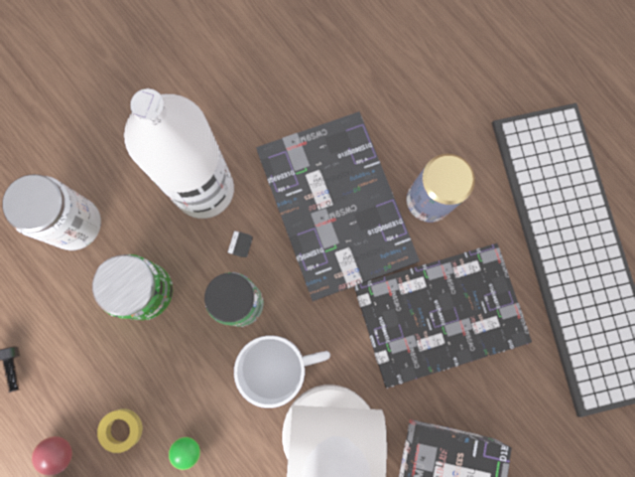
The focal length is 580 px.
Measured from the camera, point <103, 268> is 0.718 meters away.
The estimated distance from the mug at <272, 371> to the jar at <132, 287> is 0.222 meters.
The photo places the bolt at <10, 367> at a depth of 0.779 meters.
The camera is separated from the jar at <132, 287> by 0.715 meters.
